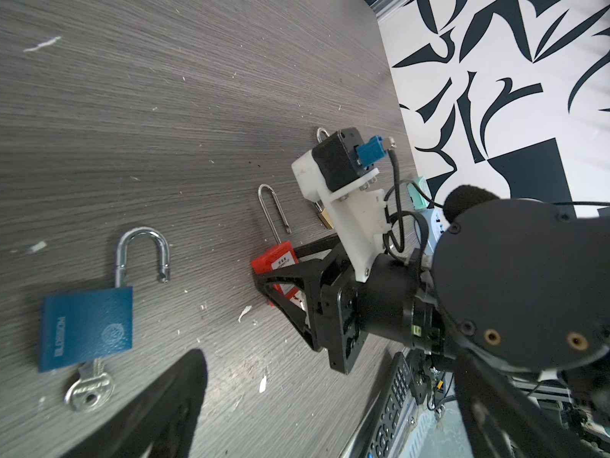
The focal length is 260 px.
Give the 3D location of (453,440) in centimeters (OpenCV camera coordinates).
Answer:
(28.6, 37.9, 48.1)

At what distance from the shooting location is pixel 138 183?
19.1cm

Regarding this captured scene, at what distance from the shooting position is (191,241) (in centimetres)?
21.0

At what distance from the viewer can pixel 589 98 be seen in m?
0.47

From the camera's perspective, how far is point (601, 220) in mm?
78

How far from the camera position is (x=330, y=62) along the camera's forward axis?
42.9 cm

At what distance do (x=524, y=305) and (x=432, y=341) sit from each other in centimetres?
8.3

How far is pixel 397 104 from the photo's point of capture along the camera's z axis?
2.134 ft

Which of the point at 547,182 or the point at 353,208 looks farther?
the point at 547,182

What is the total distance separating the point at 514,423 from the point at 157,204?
219 millimetres

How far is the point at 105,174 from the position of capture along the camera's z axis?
0.588 feet

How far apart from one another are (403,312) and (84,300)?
0.18 meters

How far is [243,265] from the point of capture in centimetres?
23.8

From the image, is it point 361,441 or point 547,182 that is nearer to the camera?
point 361,441

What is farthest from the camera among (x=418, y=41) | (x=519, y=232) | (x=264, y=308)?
(x=418, y=41)

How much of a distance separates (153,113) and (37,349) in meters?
0.15

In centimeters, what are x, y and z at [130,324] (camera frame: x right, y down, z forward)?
(-10.4, 5.3, 16.6)

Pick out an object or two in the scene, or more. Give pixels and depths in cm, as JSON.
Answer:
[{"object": "silver key", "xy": [88, 391], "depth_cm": 15.4}, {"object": "blue padlock", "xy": [86, 328], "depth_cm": 15.1}]
